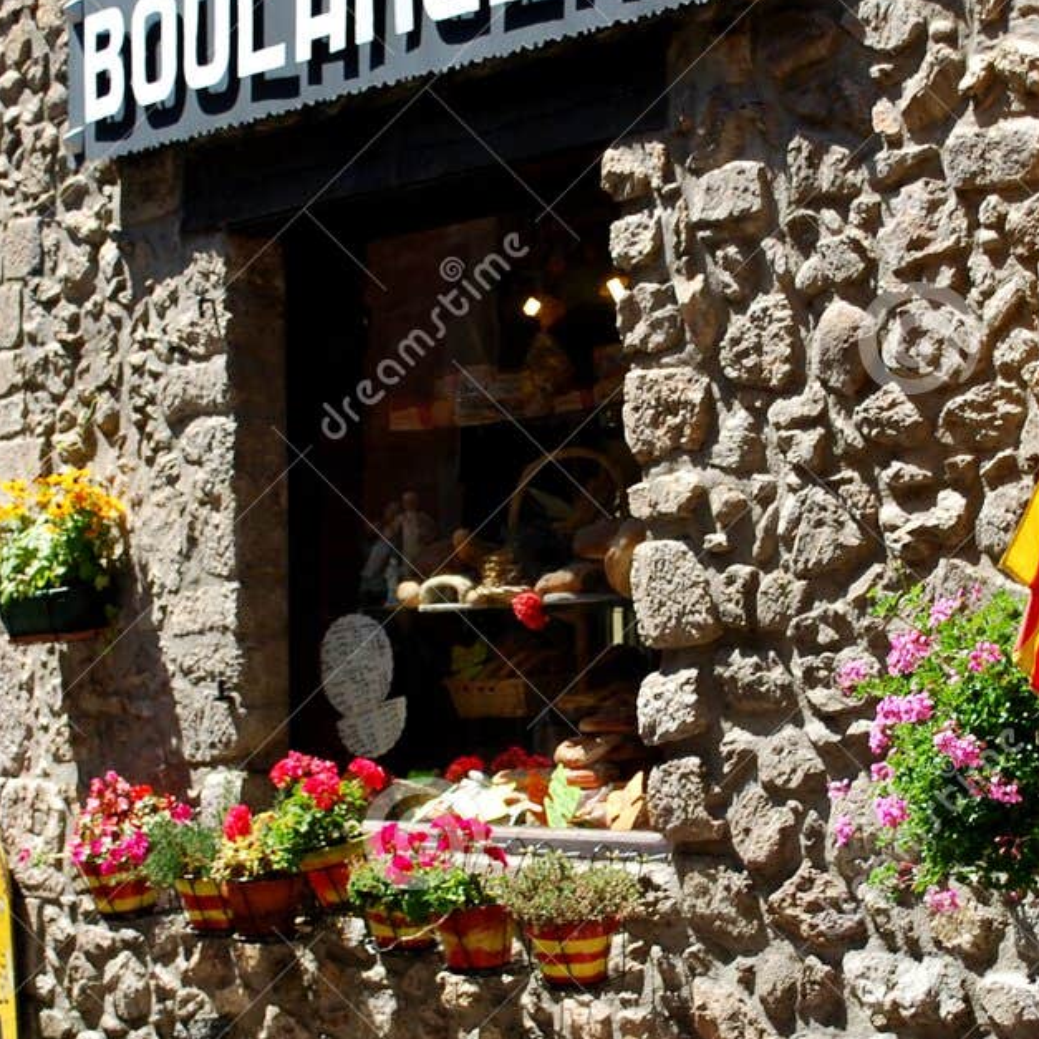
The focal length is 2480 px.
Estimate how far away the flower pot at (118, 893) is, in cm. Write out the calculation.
Endpoints: (90, 899), (160, 893)
Actual size ~ 20.4 cm
Size in pixels = sqrt((160 - 90)**2 + (899 - 893)**2) = 70 px
Distance from the camera = focal length * actual size / size in pixels = 2480 * 20.4 / 70 = 722.7 cm
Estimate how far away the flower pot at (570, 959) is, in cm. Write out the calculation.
Endpoints: (525, 939), (614, 939)
Actual size ~ 21.0 cm
Size in pixels = 614 - 525 = 89 px
Distance from the camera = focal length * actual size / size in pixels = 2480 * 21.0 / 89 = 585.2 cm
